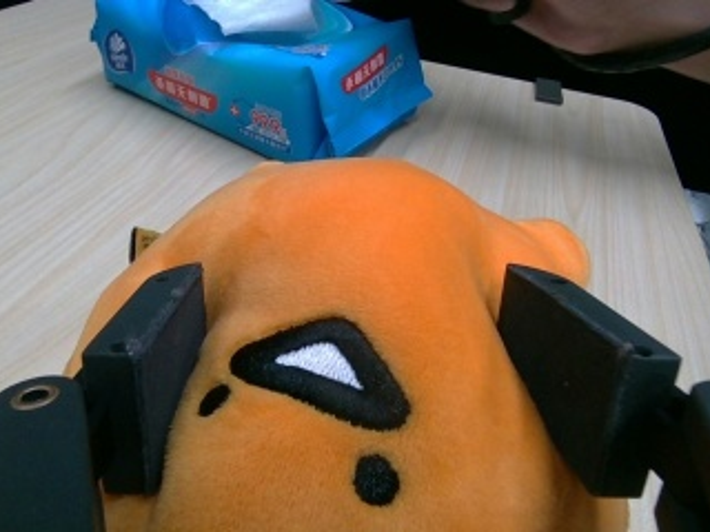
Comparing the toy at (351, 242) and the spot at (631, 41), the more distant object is the spot at (631, 41).
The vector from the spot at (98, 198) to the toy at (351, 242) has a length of 206 mm.
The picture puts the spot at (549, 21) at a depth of 298 mm.
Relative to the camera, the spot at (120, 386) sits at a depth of 64 mm.
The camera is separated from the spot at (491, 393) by 83 mm.
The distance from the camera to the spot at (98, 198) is 241 mm.
